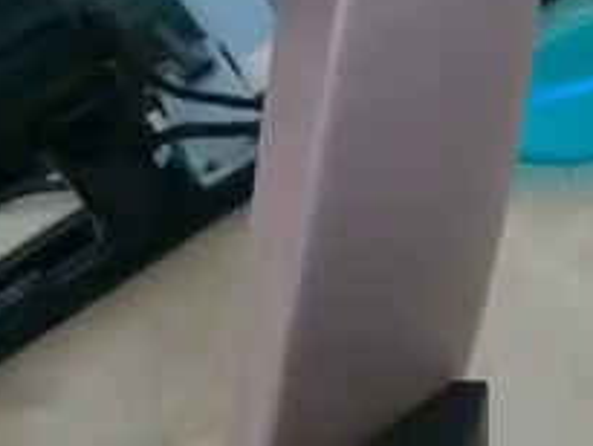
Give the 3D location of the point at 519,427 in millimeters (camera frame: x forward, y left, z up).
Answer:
(336, -82, -75)

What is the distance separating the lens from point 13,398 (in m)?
0.533

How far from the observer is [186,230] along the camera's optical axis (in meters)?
0.562

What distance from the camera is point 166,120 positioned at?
1.929 feet

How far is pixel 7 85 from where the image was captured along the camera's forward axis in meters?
0.487

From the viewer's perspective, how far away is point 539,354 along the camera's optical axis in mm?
357

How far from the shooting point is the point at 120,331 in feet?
1.734

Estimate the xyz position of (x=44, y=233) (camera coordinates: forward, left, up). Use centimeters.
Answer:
(61.0, 14.3, -0.7)

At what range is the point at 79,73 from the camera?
1.647ft

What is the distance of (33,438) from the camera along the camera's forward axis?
49.6cm

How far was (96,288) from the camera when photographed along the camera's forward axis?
1.845 feet

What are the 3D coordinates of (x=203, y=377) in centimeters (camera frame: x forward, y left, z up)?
(46.0, 4.0, -7.3)
